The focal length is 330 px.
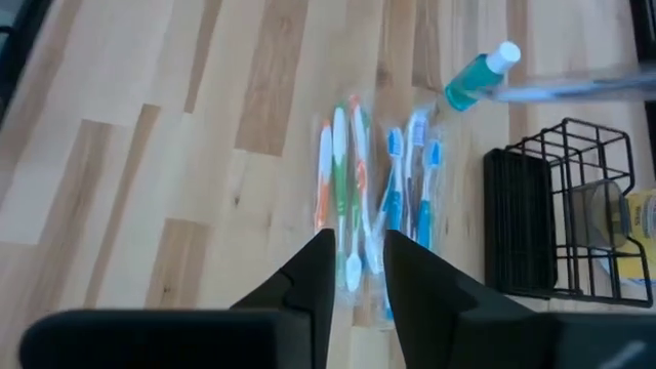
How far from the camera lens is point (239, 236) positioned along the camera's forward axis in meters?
0.298

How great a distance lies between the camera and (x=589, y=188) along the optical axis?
322mm

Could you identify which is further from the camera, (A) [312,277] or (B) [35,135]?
(B) [35,135]

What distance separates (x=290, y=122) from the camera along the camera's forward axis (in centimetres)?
33.5

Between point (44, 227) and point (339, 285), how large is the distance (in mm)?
249

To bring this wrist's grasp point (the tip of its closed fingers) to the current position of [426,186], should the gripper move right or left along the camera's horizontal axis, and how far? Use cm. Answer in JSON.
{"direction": "right", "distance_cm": 9.0}

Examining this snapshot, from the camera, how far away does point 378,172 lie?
0.344 metres

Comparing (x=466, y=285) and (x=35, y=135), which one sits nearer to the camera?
(x=466, y=285)

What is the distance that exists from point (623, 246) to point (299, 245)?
0.993ft

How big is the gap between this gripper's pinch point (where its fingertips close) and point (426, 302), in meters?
0.041

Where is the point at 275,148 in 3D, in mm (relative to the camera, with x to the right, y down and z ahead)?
(-52, -36, 325)

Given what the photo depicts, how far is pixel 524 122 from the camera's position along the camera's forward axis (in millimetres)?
410

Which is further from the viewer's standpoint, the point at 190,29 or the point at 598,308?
the point at 598,308

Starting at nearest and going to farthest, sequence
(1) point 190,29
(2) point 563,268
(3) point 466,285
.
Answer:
(3) point 466,285 → (1) point 190,29 → (2) point 563,268

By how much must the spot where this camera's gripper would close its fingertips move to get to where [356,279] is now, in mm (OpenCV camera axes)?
(16, 69, 202)

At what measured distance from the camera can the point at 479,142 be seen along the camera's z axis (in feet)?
1.265

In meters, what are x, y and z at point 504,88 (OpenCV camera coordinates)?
(0.221, -0.121, 0.414)

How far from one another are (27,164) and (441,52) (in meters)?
0.431

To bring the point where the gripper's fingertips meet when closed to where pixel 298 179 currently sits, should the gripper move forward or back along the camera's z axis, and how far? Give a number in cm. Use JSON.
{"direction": "forward", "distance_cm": 21.4}

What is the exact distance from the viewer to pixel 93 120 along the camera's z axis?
0.291m

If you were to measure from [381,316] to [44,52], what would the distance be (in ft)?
1.267

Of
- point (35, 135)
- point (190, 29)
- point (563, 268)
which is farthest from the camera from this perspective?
point (563, 268)

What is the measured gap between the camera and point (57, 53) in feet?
0.972

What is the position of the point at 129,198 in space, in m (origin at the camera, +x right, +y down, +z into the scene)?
(-0.170, 0.011, 0.283)

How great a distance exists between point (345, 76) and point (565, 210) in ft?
0.890

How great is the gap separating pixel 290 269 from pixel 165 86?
0.985ft

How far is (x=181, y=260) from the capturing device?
0.282 m
